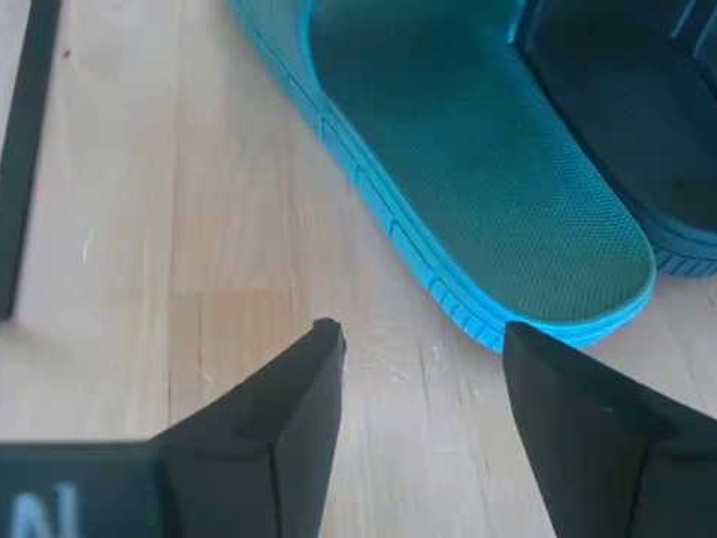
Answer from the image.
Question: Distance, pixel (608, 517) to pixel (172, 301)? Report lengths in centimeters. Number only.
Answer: 15.0

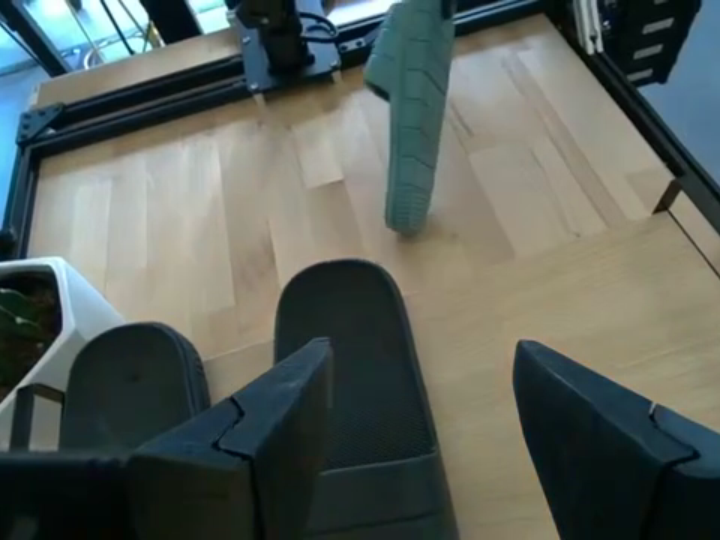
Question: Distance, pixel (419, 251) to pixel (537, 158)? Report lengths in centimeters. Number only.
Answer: 17.7

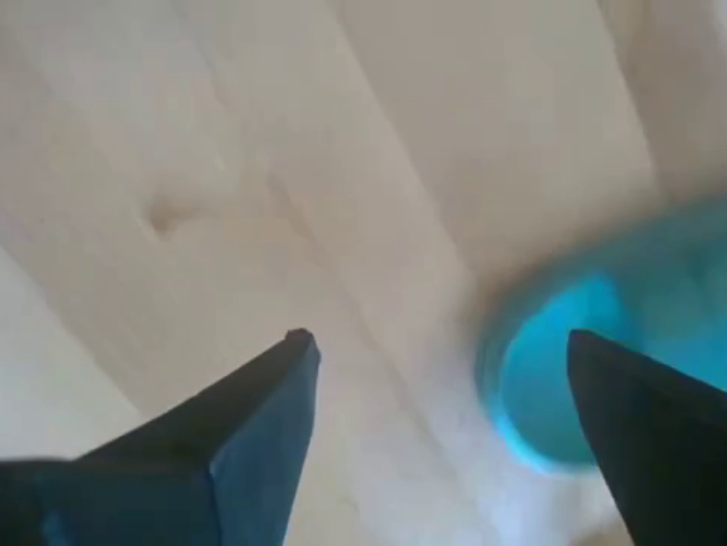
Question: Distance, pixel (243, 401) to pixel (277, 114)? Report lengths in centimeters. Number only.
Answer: 13.4

